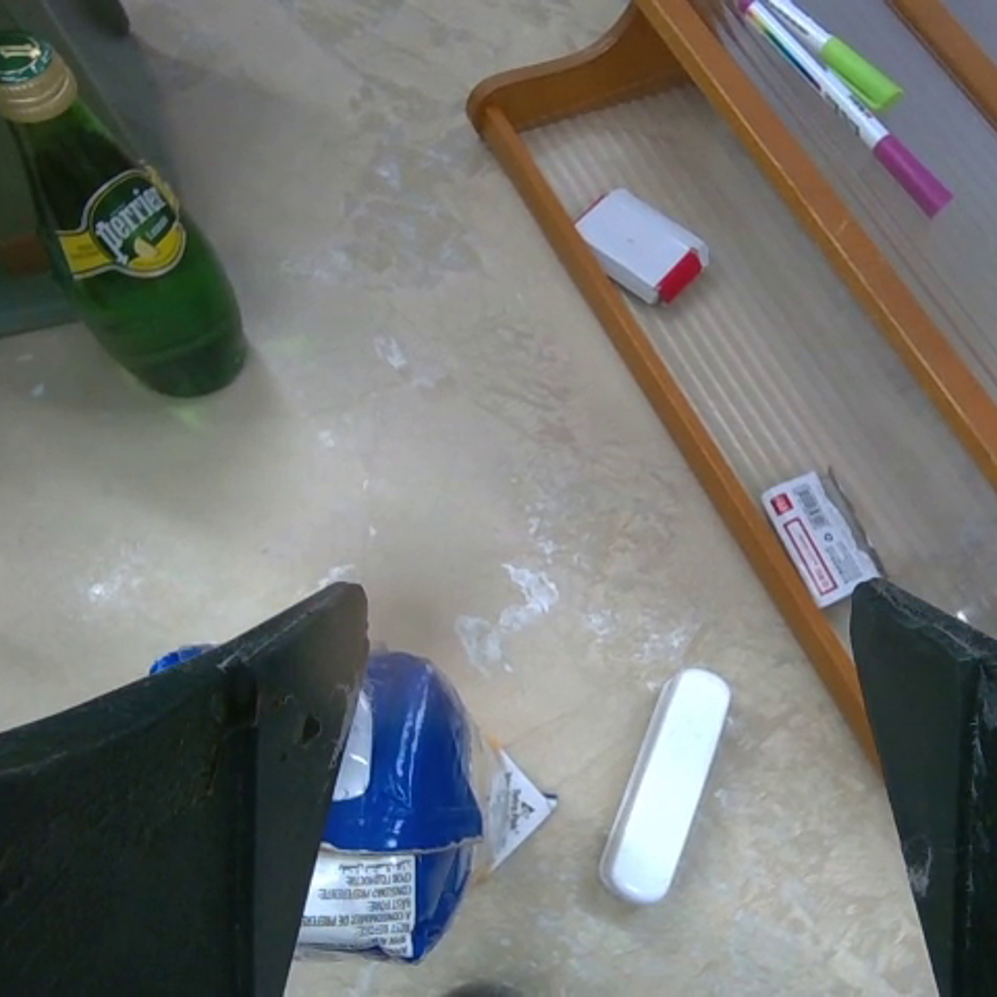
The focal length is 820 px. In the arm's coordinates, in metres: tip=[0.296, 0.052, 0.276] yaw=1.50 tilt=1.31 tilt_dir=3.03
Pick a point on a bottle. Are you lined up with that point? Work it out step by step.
Bottle: at (146, 281)
Where the gripper would land if lowered vertically: (535, 766)
Offset right in the picture: about -0.181 m
Offset up in the picture: about 0.188 m
Picture right, in the arm's axes = (cos(yaw), sin(yaw)) = (cos(1.50), sin(1.50)) = (0.071, 0.997)
Picture up, in the arm's axes = (-sin(yaw), cos(yaw)) = (-0.997, 0.071)
Move = offset right * picture right + offset up * picture up = -0.181 * (0.071, 0.997) + 0.188 * (-0.997, 0.071) = (-0.200, -0.167) m
New position = tip + move = (0.296, 0.052) + (-0.200, -0.167) = (0.096, -0.115) m
Distance to move = sqrt((-0.200)^2 + (-0.167)^2) = 0.261 m
Lined up (within 0.02 m)? 0.261 >= 0.02, so no
